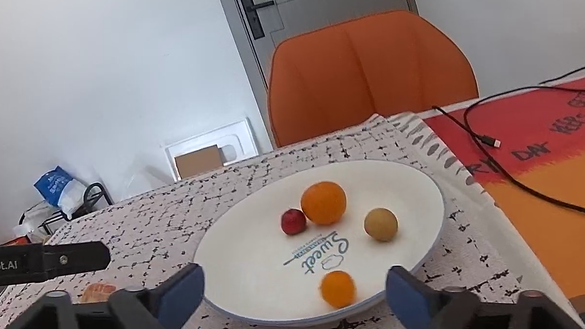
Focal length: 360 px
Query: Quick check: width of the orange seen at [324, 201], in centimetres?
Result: Approximately 3.9 centimetres.
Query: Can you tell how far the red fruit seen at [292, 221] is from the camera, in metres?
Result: The camera is 0.324 metres from the red fruit seen at [292, 221].
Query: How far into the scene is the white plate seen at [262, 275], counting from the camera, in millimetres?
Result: Looks like 291 millimetres.
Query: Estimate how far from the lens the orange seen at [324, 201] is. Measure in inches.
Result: Its depth is about 11.9 inches.
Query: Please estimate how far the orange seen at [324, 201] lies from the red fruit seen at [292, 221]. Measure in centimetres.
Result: I'd say 3.9 centimetres.
